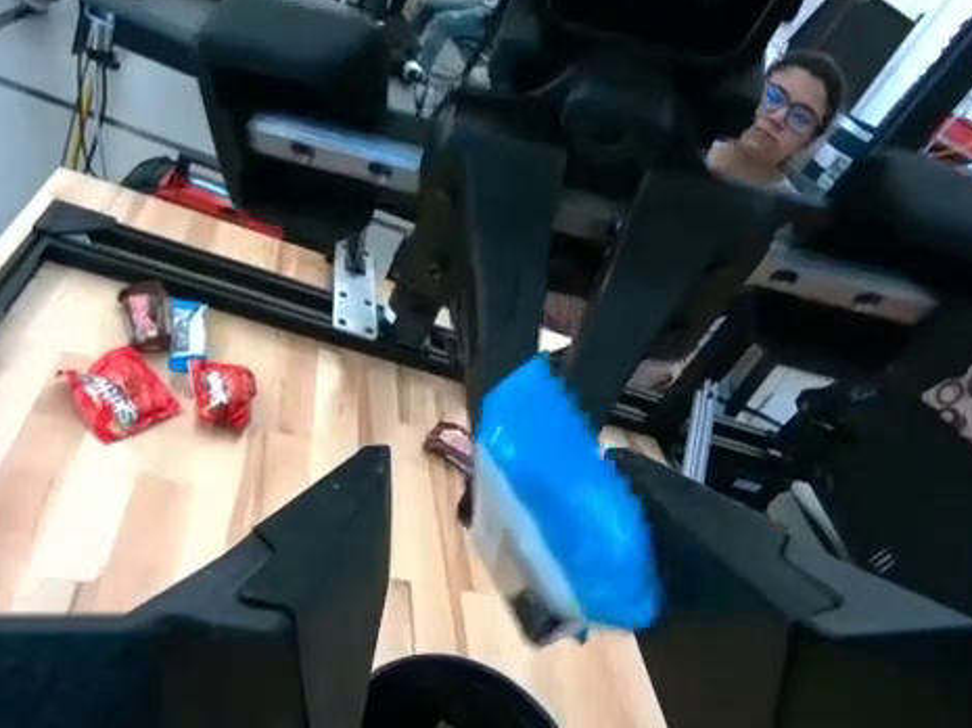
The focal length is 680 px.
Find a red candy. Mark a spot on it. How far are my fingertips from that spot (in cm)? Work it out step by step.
Where the fingertips would meet: pixel (501, 476), depth: about 11.0 cm
Red candy: pixel (124, 396), depth: about 54.1 cm
Ahead = object depth - fingertip depth = 54.1 - 11.0 = 43.1 cm
Right of the fingertips: about -26.2 cm
Down from the fingertips: about 1.2 cm
Total distance = sqrt(ahead^2 + right^2 + down^2) = sqrt(43.1^2 + (-26.2)^2 + 1.2^2) = 50.5 cm
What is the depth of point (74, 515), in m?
0.46
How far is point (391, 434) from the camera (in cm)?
66.3
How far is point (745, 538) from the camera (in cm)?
7.3
